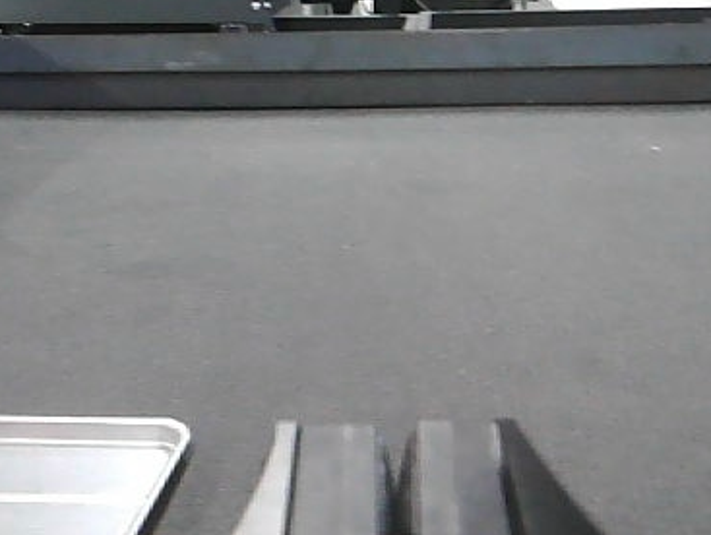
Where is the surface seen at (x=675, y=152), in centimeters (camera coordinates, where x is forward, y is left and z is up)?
(82.2, -27.8, 10.0)

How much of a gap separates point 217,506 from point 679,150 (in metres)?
0.584

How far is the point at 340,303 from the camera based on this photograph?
56.0 cm

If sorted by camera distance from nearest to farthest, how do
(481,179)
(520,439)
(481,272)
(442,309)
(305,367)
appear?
(520,439) → (305,367) → (442,309) → (481,272) → (481,179)

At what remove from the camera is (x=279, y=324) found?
1.766 ft

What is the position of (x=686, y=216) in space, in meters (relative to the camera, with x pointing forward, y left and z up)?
(0.671, -0.235, 0.036)

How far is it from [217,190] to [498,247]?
25.0 centimetres

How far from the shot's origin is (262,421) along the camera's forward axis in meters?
0.444

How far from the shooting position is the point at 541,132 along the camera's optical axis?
89.7cm

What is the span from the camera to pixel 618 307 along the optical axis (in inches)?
21.30

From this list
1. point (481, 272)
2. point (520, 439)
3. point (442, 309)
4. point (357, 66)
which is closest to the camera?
point (520, 439)

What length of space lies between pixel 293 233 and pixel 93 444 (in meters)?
0.271

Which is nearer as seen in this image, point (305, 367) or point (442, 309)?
point (305, 367)

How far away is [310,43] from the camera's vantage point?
1006 millimetres

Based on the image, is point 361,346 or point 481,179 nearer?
point 361,346

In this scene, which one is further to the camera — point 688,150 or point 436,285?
point 688,150

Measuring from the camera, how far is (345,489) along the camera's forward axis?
0.097 meters

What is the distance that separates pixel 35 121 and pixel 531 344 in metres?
0.689

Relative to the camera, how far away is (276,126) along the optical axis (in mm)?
948

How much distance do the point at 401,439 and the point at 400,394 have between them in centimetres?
3.7

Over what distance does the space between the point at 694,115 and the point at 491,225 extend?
14.72 inches

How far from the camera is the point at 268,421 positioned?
0.444m

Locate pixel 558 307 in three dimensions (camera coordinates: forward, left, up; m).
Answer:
(0.544, -0.116, -0.023)
